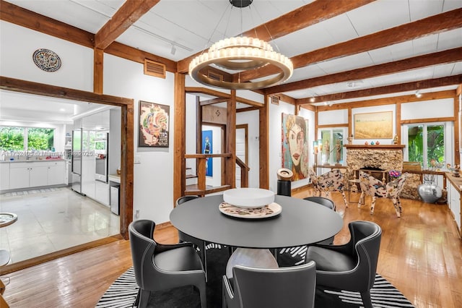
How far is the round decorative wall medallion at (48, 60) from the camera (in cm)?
278.1
